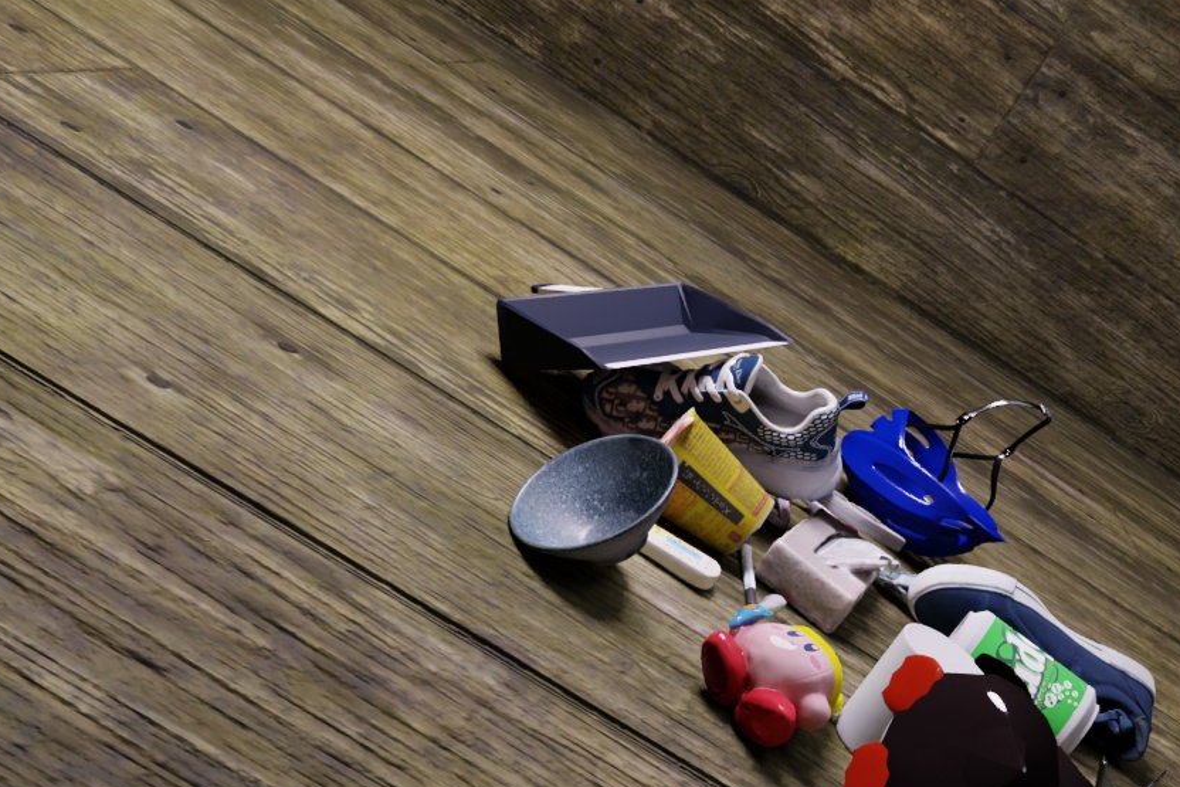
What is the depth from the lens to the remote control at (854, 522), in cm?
134.8
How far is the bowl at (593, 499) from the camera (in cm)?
100.9
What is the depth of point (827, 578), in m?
1.20
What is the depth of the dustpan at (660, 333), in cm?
130.3
